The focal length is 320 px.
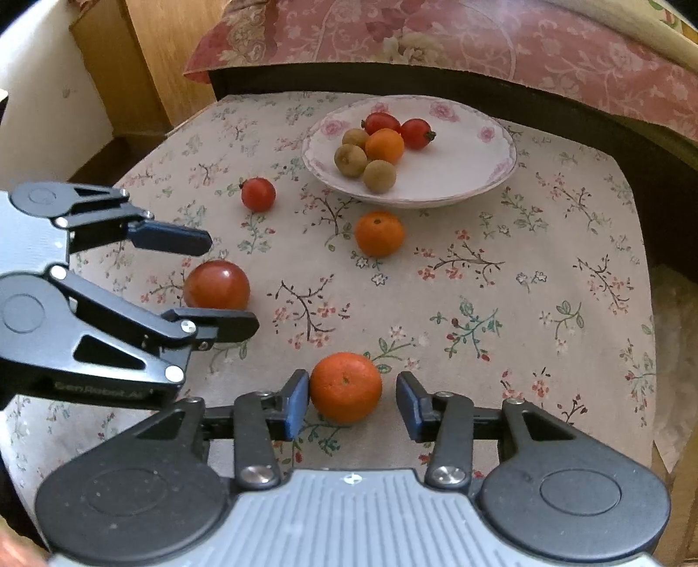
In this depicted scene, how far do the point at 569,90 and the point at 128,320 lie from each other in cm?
41.1

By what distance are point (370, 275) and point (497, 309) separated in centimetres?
8.6

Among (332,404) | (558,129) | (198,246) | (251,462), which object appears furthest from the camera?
(558,129)

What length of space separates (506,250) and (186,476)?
0.746 ft

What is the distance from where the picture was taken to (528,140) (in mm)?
284

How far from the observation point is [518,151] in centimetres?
27.3

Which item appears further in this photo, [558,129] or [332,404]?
[558,129]

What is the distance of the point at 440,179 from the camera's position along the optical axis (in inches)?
9.83

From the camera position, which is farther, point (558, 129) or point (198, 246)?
point (558, 129)

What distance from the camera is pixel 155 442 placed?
0.060m

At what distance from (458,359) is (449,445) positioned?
114mm

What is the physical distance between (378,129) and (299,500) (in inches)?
11.64

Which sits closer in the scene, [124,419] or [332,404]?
[332,404]

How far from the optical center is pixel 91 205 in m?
0.133

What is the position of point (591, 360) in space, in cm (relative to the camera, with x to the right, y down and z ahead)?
(14.9, 3.6, 16.0)

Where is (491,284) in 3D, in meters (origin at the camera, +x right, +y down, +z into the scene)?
(0.091, -0.012, 0.200)

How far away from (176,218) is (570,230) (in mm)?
352

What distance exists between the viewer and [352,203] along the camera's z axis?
25.6 centimetres

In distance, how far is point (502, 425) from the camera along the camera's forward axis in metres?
0.082

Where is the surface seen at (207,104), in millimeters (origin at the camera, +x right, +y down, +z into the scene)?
(-428, -585, 759)

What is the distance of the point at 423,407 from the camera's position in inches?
3.96

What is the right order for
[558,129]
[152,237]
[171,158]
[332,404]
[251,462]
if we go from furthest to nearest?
[171,158] > [558,129] > [152,237] > [332,404] > [251,462]

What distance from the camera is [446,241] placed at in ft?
0.733
